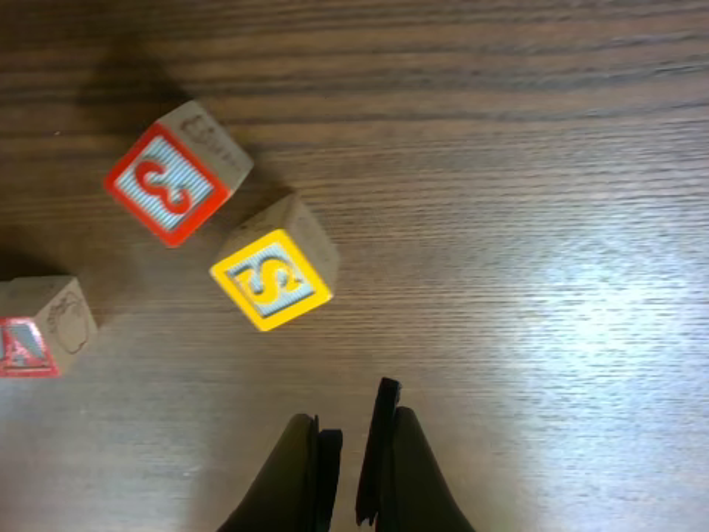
Along the viewing direction, how far away is the spot at (18, 161)? 17.1 cm.
What distance separates the spot at (318, 116) from the camera? 16.0 cm.
How far into the scene is the spot at (694, 200), counting from the camera? 17.1 cm.
At what distance from the camera does the spot at (610, 83) appear? 15.3 cm.
Which is more close to camera, the spot at (689, 376) or the spot at (284, 173)? The spot at (284, 173).
What's the distance from my viewpoint to the spot at (525, 124)? 16.0 cm.
